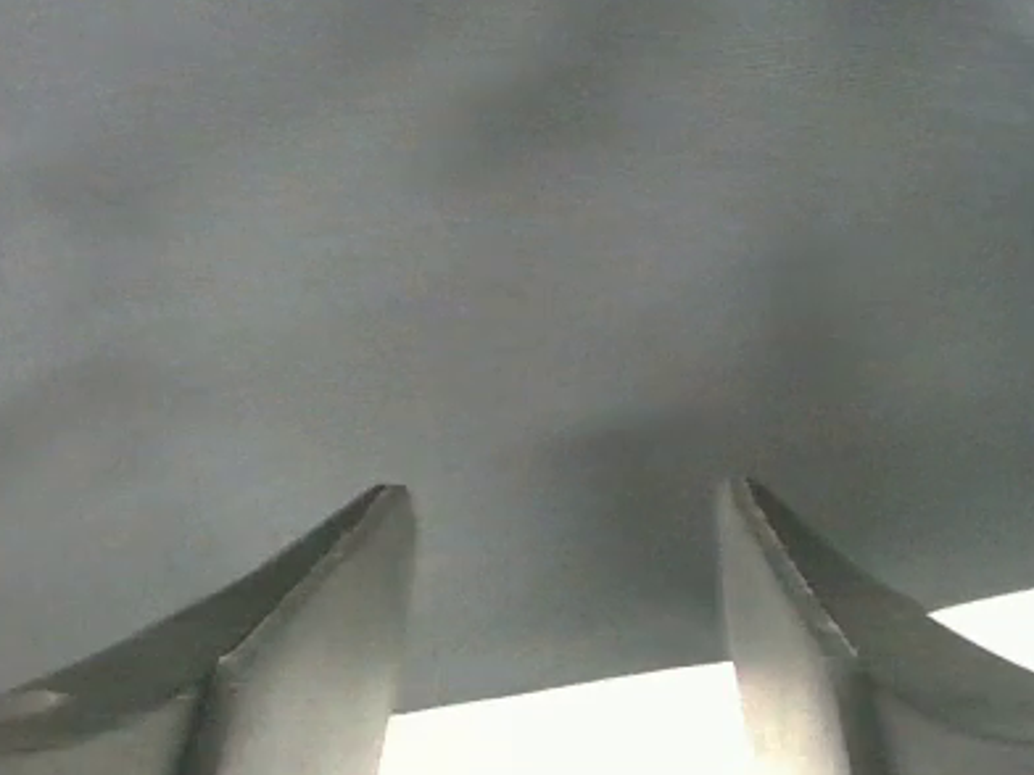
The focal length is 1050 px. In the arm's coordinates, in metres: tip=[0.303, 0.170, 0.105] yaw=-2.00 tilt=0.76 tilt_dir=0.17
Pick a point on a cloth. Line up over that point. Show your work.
Cloth: at (520, 151)
Going straight down, the gripper lands at: (729, 388)
Offset right in the picture ≈ -0.045 m
Offset up in the picture ≈ 0.044 m
Picture right, in the arm's axes = (cos(yaw), sin(yaw)) = (cos(-2.00), sin(-2.00)) = (-0.416, -0.909)
Picture up, in the arm's axes = (-sin(yaw), cos(yaw)) = (0.909, -0.416)
Move = offset right × picture right + offset up × picture up = -0.045 × (-0.416, -0.909) + 0.044 × (0.909, -0.416) = (0.059, 0.023) m
Target = tip + move = (0.303, 0.170) + (0.059, 0.023) = (0.362, 0.193) m
Length of the move = √(0.059² + 0.023²) = 0.063 m
Already lined up (within 0.02 m)? 0.063 ≥ 0.02, so no
